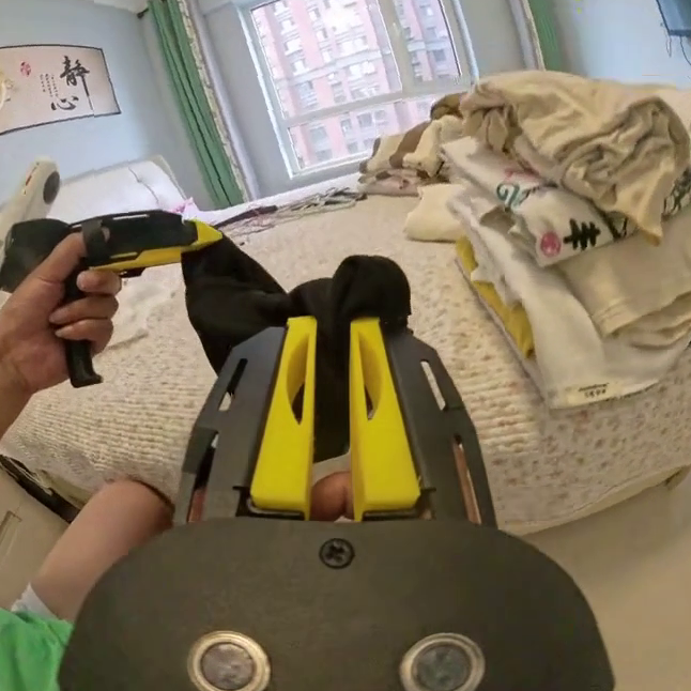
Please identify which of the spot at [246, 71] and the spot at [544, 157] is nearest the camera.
The closer one is the spot at [544, 157].
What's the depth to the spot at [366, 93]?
2.61 m, roughly.
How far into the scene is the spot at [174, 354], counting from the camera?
I'd say 0.61 m.
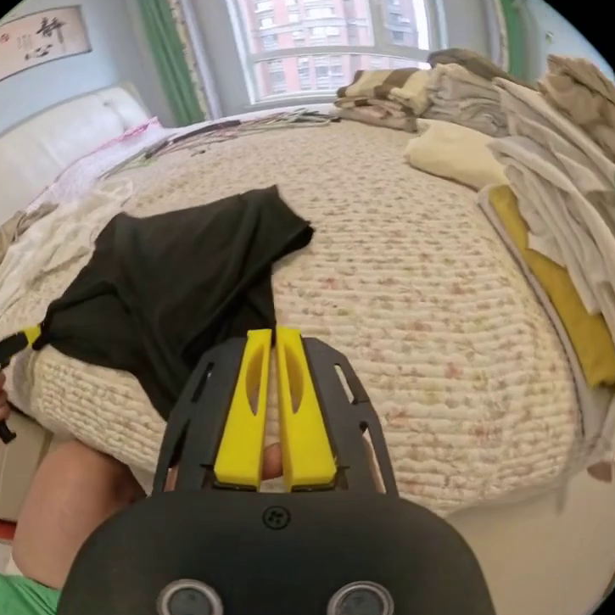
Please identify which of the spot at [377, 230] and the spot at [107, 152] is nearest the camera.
The closer one is the spot at [377, 230].
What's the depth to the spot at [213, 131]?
1.16 m, roughly.
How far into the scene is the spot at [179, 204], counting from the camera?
I'd say 0.48 m.
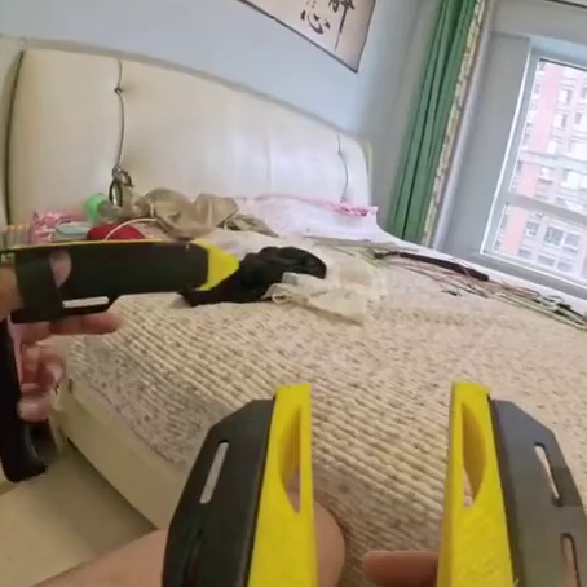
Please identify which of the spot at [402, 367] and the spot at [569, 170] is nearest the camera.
The closer one is the spot at [402, 367].
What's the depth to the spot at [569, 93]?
2.70 m, roughly.
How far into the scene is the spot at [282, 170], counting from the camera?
I'd say 2.09 m.
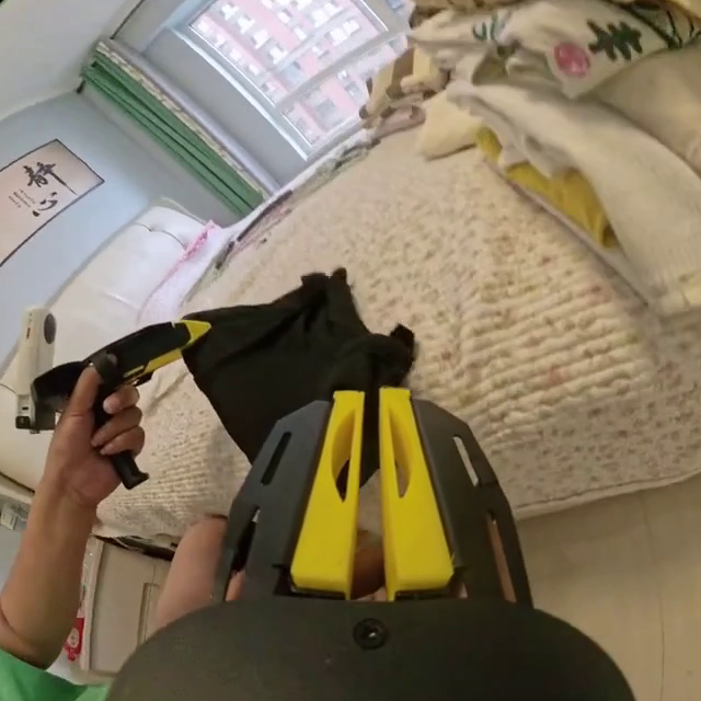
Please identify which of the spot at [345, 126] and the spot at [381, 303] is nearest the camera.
The closer one is the spot at [381, 303].
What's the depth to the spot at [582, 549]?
0.54 m, roughly.
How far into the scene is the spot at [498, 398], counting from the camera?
I'd say 0.22 m.
